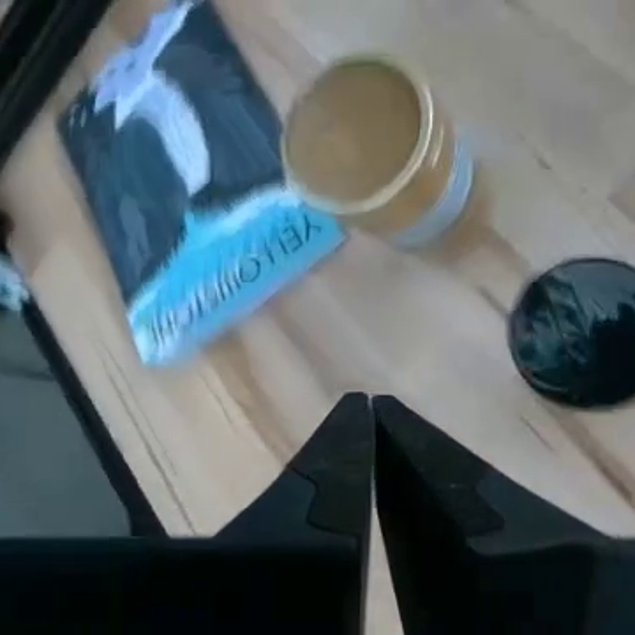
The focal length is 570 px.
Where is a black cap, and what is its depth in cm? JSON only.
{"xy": [591, 328], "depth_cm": 25.6}
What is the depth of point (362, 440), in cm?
8.3
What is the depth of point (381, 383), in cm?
30.5
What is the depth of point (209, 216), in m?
0.357
